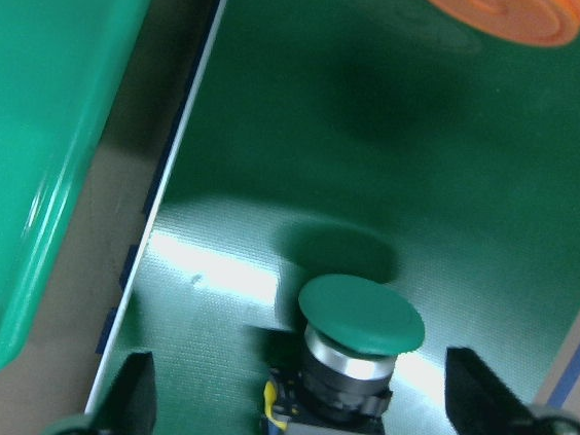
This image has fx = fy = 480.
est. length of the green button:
38 millimeters
